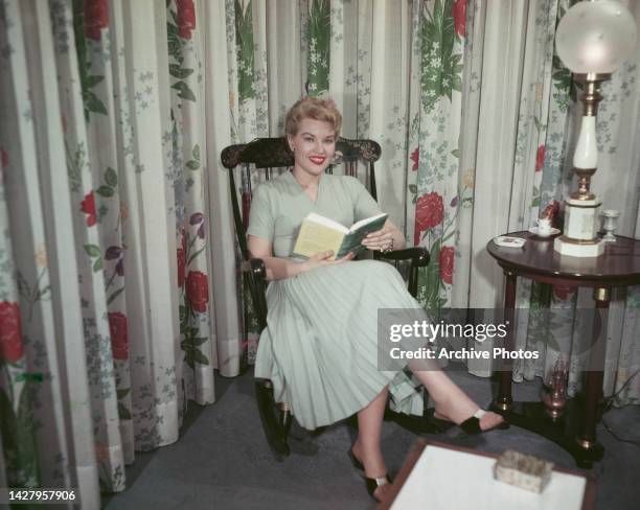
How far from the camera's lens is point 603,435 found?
2113 mm

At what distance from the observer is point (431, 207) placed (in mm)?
2441

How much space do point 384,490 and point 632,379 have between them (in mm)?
1183

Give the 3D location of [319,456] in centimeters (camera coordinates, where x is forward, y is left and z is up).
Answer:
(200, 0, -67)

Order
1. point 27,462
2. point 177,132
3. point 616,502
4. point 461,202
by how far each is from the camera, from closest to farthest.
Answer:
point 27,462
point 616,502
point 177,132
point 461,202

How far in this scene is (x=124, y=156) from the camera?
1.76 m

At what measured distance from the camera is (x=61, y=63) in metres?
1.48

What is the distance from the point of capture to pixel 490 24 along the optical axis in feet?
7.40

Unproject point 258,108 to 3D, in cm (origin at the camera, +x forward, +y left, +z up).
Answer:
(248, 25, 61)

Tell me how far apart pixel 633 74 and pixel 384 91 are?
0.90 metres

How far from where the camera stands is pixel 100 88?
1.63m

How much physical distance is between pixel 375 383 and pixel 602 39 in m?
1.22

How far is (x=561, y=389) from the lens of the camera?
2.12 meters

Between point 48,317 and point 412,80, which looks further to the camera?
point 412,80

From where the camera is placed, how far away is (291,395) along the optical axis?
1.80 meters

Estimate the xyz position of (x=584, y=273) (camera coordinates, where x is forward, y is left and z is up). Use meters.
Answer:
(1.75, -0.77, -0.05)

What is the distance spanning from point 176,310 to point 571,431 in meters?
1.46

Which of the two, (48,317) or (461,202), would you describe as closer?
(48,317)

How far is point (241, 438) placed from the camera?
83.1 inches

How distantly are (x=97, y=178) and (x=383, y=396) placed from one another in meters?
1.04

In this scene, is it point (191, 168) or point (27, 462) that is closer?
point (27, 462)

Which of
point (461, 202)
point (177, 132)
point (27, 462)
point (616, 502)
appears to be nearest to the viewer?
point (27, 462)

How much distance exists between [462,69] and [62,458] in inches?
75.0
